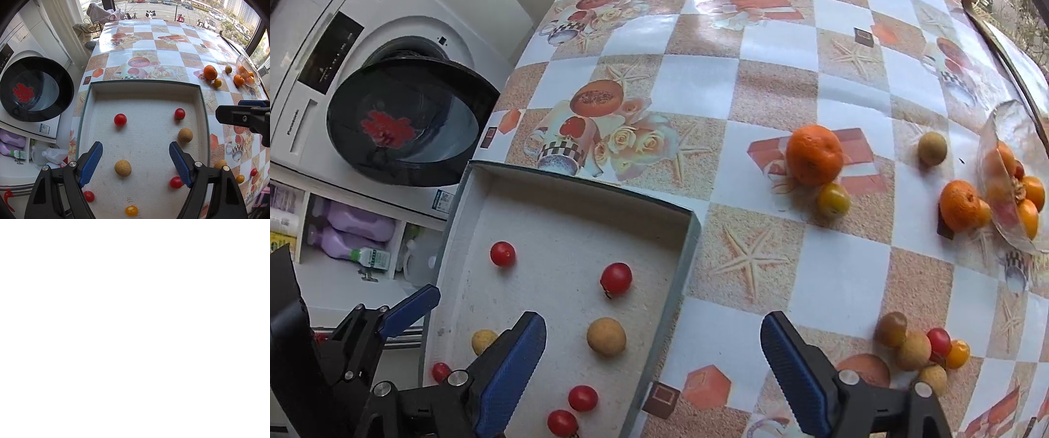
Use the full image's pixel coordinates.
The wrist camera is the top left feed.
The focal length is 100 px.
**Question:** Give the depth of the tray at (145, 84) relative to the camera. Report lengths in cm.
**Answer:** ~18.5 cm.

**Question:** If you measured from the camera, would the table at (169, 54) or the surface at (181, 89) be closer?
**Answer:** The surface at (181, 89).

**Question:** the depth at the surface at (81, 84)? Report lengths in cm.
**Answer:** ~23.6 cm.

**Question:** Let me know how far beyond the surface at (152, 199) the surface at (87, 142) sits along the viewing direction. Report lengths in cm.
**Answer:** ~4.7 cm.

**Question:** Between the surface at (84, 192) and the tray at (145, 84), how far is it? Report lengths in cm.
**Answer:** ~23.0 cm.

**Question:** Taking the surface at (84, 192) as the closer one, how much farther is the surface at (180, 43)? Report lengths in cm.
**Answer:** ~14.0 cm.

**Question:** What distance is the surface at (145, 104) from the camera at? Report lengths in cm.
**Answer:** ~19.5 cm.

